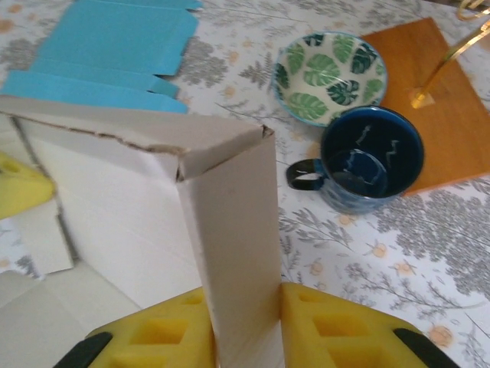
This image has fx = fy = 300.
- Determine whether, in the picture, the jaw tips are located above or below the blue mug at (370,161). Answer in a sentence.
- In the picture, the jaw tips are below the blue mug at (370,161).
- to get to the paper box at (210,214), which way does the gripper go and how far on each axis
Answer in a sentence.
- Your fingertips get to the paper box at (210,214) if you move the hand 0.8 cm to the left, 4.2 cm up and 2.0 cm back.
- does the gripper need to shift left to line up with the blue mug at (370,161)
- no
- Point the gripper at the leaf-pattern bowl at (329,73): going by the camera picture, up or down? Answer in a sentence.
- To aim directly at the leaf-pattern bowl at (329,73), the end effector must shift, in its own camera frame, up.
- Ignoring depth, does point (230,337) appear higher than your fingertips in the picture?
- No.
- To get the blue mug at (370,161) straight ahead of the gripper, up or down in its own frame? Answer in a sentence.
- To aim directly at the blue mug at (370,161), the end effector must shift, in its own frame, down.
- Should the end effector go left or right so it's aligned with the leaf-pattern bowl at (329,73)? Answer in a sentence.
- The lateral correction needed for the leaf-pattern bowl at (329,73) is to the right.
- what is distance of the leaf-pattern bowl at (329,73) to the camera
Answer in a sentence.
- The range from the camera to the leaf-pattern bowl at (329,73) is 37.3 cm.
